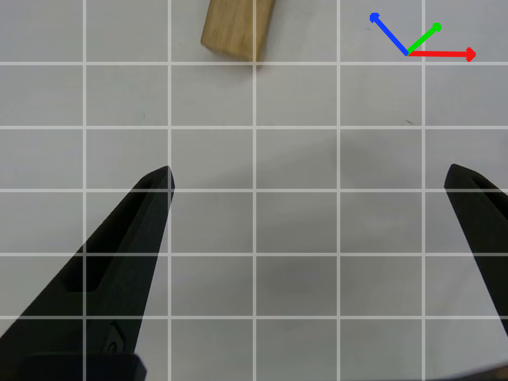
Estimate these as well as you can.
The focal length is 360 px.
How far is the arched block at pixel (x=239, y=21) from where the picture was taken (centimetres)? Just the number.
16.8
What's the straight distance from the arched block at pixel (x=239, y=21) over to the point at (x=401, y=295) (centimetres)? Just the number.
18.2
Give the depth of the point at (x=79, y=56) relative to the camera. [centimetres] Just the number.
21.1
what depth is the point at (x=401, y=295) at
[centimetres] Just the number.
21.8
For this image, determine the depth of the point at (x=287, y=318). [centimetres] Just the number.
22.9
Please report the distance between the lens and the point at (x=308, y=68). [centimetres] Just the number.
19.8
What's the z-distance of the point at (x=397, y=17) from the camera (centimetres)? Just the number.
18.8
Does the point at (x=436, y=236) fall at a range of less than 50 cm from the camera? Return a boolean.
True
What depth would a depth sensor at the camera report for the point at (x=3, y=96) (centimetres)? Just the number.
22.1
